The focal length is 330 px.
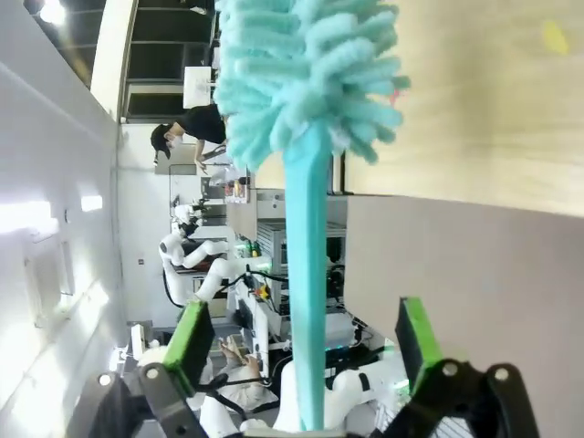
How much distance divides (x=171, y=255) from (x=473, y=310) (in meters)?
2.063

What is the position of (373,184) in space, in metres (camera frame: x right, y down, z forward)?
(0.078, -0.038, 0.305)

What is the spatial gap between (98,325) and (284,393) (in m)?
4.041

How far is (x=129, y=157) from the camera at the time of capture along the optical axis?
5.236 metres

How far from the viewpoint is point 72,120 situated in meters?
3.216

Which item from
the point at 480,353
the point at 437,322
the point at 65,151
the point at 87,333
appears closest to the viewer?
the point at 480,353

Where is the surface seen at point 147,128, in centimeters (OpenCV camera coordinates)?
(-254.3, -171.1, 527.1)

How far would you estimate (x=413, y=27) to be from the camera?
8.86 inches

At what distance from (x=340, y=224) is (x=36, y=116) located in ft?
9.731

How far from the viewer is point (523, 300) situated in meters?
0.455

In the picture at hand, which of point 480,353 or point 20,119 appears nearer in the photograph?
point 480,353

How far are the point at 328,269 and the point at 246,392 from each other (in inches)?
49.74

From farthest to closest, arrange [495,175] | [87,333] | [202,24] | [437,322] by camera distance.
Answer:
[202,24], [87,333], [437,322], [495,175]

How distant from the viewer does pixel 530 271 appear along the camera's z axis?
444 mm

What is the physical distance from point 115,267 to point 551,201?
19.855 feet

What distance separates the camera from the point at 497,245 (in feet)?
1.678

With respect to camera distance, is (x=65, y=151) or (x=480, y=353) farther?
(x=65, y=151)

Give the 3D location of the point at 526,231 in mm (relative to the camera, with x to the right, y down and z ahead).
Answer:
(392, 10, 454)

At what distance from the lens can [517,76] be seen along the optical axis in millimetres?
148

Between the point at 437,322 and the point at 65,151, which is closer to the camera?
the point at 437,322

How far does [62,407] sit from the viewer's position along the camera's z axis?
215.3 cm

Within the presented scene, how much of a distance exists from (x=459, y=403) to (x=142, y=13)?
642.9 cm

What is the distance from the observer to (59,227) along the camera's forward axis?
9.424ft
